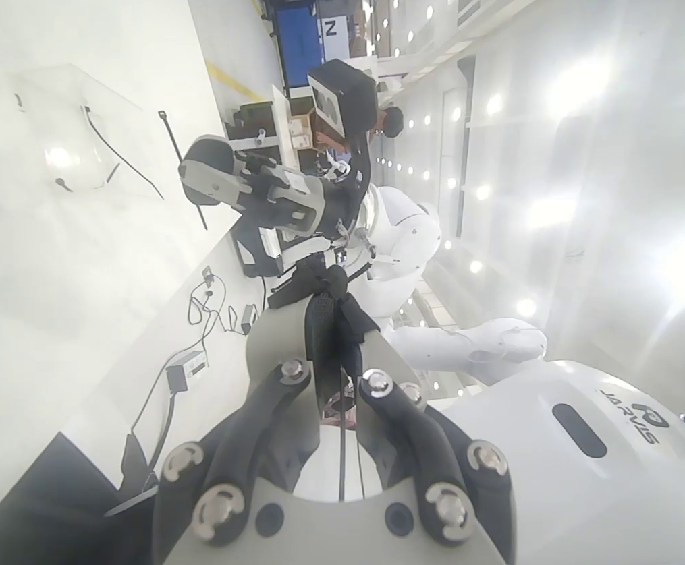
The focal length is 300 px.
How far away from the viewer does pixel x=404, y=154 sit? A rough figure will do.
645 centimetres
Please give distance of pixel x=558, y=191 from pixel x=220, y=267. A rough figure will do.
444 centimetres
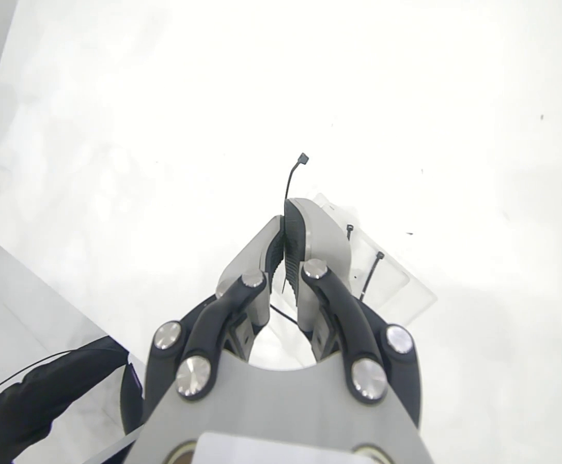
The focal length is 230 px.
How far away from the viewer does pixel x=217, y=305 sit? A rough figure will do.
8 centimetres
Please give distance of pixel x=207, y=131 from pixel x=86, y=403. A rough figure will do.
169 centimetres
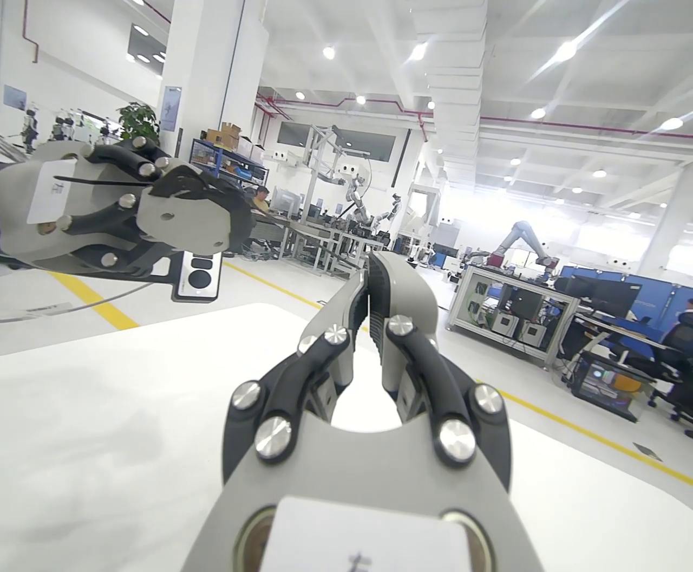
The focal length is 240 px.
How far away from the viewer does pixel x=572, y=405 sit? A rough figure will do.
222 centimetres
Please give distance of pixel x=554, y=195 from pixel x=174, y=283. A rough figure will do.
807 centimetres
